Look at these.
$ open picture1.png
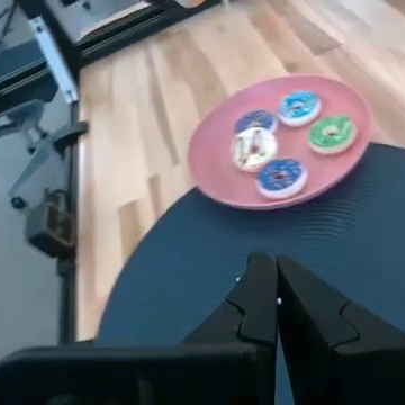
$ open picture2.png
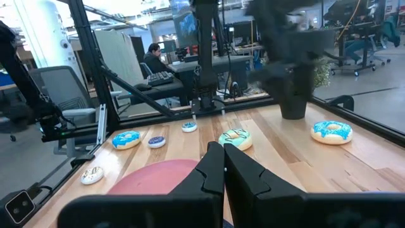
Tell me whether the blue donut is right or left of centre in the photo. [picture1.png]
Right
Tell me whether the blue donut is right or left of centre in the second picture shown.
Left
